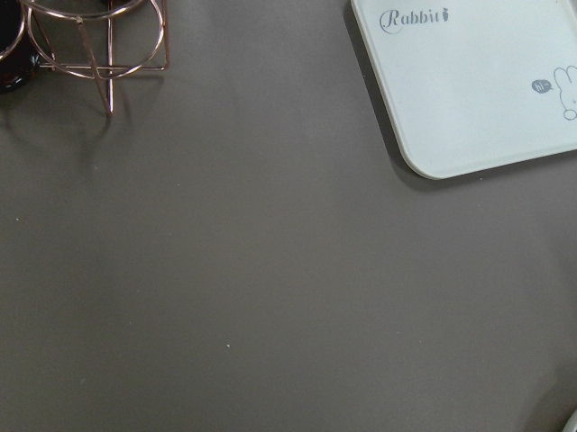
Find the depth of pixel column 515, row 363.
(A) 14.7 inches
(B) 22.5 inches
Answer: A
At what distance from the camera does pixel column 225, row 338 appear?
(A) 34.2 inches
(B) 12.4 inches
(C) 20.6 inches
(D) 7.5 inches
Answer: B
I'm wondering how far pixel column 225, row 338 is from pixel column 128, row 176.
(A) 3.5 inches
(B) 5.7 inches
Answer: B
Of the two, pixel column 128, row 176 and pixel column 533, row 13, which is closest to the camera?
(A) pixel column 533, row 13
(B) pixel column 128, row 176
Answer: B
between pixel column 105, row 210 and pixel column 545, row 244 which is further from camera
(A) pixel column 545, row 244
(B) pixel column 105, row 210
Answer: A
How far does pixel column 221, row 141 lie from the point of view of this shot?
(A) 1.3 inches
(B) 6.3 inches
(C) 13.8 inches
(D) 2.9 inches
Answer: C
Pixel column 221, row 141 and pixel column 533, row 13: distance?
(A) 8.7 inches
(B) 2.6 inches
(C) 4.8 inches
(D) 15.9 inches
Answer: D
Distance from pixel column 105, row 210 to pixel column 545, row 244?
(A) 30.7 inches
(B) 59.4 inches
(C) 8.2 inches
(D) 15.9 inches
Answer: D
